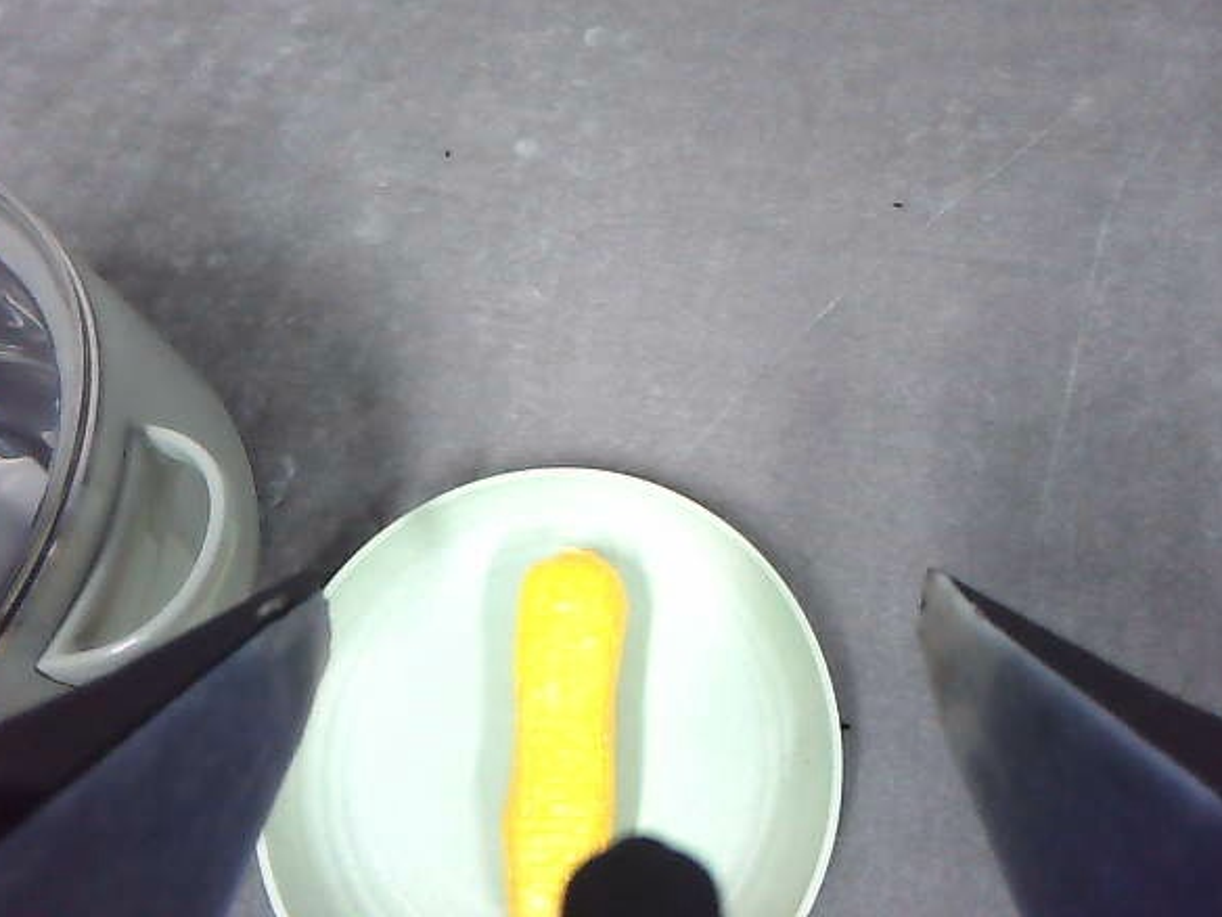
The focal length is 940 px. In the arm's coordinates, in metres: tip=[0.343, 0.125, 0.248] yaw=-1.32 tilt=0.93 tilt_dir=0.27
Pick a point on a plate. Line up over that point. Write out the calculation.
Plate: pixel (383, 828)
Spot straight below the gripper: (631, 834)
Gap right in the picture ≈ -0.087 m
Gap up in the picture ≈ 0.002 m
Picture right, in the arm's axes = (cos(yaw), sin(yaw)) = (cos(-1.32), sin(-1.32)) = (0.248, -0.969)
Picture up, in the arm's axes = (-sin(yaw), cos(yaw)) = (0.969, 0.248)
Move = gap right × picture right + gap up × picture up = -0.087 × (0.248, -0.969) + 0.002 × (0.969, 0.248) = (-0.020, 0.085) m
Target = tip + move = (0.343, 0.125) + (-0.020, 0.085) = (0.323, 0.210) m
Length of the move = √((-0.020)² + 0.085²) = 0.087 m
Lined up to begin with (within 0.02 m)? 0.087 ≥ 0.02, so no
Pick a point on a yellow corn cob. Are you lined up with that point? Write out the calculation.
Yellow corn cob: pixel (574, 601)
Spot straight below the gripper: (631, 834)
Gap right in the picture ≈ -0.021 m
Gap up in the picture ≈ 0.068 m
Picture right, in the arm's axes = (cos(yaw), sin(yaw)) = (cos(-1.32), sin(-1.32)) = (0.248, -0.969)
Picture up, in the arm's axes = (-sin(yaw), cos(yaw)) = (0.969, 0.248)
Move = gap right × picture right + gap up × picture up = -0.021 × (0.248, -0.969) + 0.068 × (0.969, 0.248) = (0.061, 0.037) m
Target = tip + move = (0.343, 0.125) + (0.061, 0.037) = (0.404, 0.162) m
Length of the move = √(0.061² + 0.037²) = 0.071 m
Lined up (within 0.02 m)? 0.071 ≥ 0.02, so no
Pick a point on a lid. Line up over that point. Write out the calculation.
Lid: pixel (11, 298)
Spot straight below the gripper: (631, 834)
Gap right in the picture ≈ -0.219 m
Gap up in the picture ≈ 0.159 m
Picture right, in the arm's axes = (cos(yaw), sin(yaw)) = (cos(-1.32), sin(-1.32)) = (0.248, -0.969)
Picture up, in the arm's axes = (-sin(yaw), cos(yaw)) = (0.969, 0.248)
Move = gap right × picture right + gap up × picture up = -0.219 × (0.248, -0.969) + 0.159 × (0.969, 0.248) = (0.100, 0.252) m
Target = tip + move = (0.343, 0.125) + (0.100, 0.252) = (0.443, 0.377) m
Length of the move = √(0.100² + 0.252²) = 0.271 m
Lined up to begin with (within 0.02 m)? 0.271 ≥ 0.02, so no
